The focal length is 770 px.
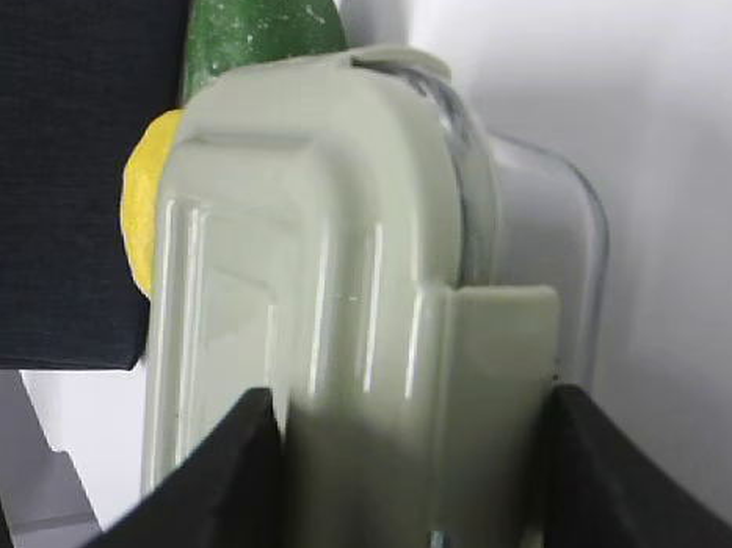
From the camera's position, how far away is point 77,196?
0.332 meters

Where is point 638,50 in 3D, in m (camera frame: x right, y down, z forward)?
(0.048, -0.040, 0.134)

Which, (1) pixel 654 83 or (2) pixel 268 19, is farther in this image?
(2) pixel 268 19

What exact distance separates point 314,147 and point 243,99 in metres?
0.030

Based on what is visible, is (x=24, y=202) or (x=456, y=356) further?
(x=24, y=202)

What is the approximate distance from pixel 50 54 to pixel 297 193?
237 mm

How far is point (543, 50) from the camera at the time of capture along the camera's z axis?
0.153 metres

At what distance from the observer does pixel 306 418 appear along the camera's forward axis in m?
0.106

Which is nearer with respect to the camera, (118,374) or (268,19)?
(268,19)

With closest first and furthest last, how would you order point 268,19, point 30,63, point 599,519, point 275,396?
point 599,519 < point 275,396 < point 268,19 < point 30,63

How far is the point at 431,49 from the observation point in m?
0.183

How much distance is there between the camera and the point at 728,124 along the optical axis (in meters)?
0.120

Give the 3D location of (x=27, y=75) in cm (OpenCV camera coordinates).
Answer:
(-12.9, -7.6, 30.5)

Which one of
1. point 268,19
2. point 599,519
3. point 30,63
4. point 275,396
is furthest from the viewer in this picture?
point 30,63

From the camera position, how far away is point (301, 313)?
0.107 m

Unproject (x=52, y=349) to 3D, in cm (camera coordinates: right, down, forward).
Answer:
(-13.8, 3.4, 35.2)

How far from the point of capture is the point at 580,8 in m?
0.145

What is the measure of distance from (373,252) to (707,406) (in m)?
0.065

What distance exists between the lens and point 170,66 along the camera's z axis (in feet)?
1.089

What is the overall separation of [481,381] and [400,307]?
14 millimetres

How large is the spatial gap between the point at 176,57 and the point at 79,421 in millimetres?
253

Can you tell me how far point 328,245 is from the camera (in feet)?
0.332

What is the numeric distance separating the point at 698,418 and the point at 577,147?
0.055 metres
